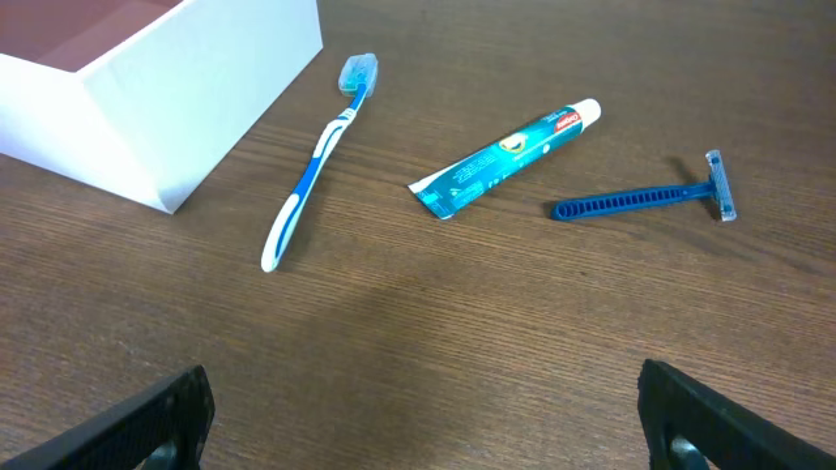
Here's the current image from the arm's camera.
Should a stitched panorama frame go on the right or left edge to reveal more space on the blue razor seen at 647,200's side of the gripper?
right
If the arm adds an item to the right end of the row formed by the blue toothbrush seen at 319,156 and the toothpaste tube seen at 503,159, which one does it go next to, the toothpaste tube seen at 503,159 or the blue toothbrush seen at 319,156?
the toothpaste tube
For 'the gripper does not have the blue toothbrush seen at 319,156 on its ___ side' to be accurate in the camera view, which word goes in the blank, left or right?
right
